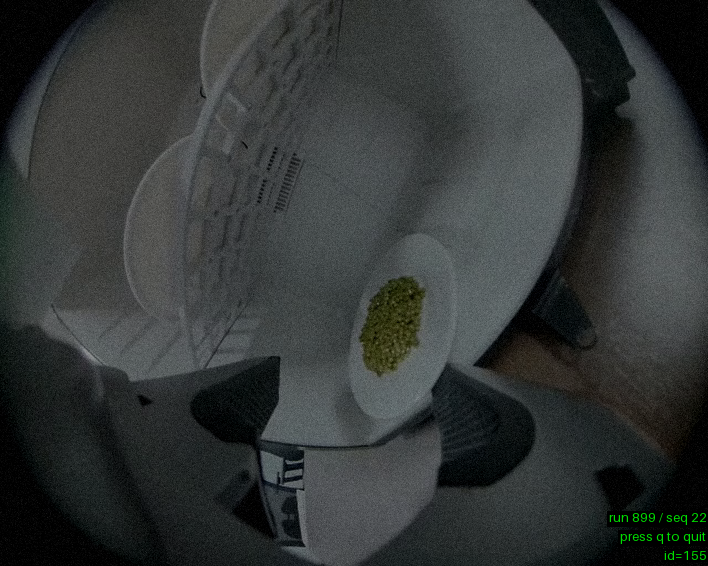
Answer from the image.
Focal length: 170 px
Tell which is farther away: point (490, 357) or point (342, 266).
point (342, 266)
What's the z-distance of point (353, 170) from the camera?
around 20.6 centimeters
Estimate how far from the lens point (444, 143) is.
around 15.1 centimeters
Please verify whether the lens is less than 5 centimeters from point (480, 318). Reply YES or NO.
NO
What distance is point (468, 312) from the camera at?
around 9.5 centimeters
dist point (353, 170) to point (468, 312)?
around 21.8 centimeters
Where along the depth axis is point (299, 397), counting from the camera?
around 14.3 centimeters
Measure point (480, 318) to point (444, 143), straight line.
around 20.1 centimeters
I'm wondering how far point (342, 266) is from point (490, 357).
around 22.2 centimeters
